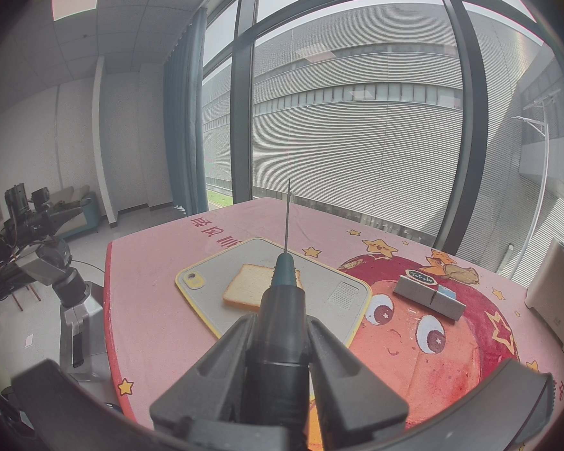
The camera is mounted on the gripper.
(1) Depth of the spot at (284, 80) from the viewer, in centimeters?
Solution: Roughly 87.2cm.
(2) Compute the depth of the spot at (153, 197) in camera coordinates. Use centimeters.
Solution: Looks like 237.8cm.
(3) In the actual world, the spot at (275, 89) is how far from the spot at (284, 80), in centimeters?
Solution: That's roughly 9.0cm.
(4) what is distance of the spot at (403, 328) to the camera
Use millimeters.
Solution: About 161mm from the camera.
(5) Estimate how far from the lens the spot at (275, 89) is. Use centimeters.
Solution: 93.8cm or so.
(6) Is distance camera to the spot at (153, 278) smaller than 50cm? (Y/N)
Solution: Y.
